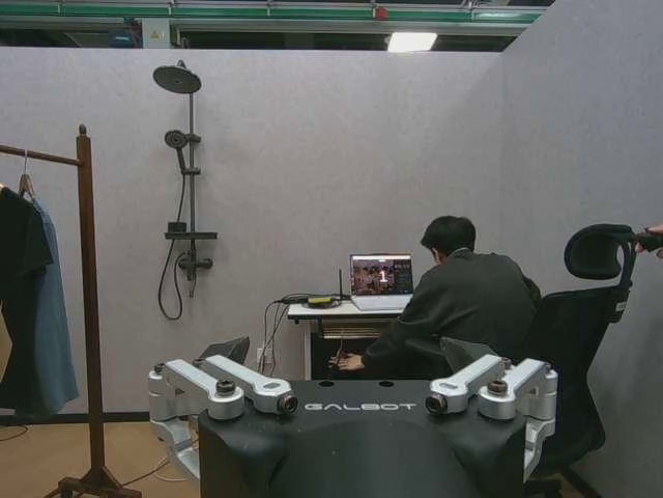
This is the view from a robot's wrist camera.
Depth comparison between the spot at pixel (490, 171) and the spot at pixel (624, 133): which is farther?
Looks like the spot at pixel (490, 171).
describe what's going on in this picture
a person in dark clothes is leaning down by a small desk in a grey-walled room, with a galbot robot's body in the foreground.
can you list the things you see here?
there's a shower set on the wall, a wooden clothes rack with clothes, a desk with a laptop, a person, a black office chair and two gripper-like robot parts.
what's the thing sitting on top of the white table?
an open laptop
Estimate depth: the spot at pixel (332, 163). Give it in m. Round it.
The depth is 2.1 m.
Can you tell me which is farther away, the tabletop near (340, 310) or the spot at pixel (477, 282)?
The tabletop near (340, 310) is the more distant one.
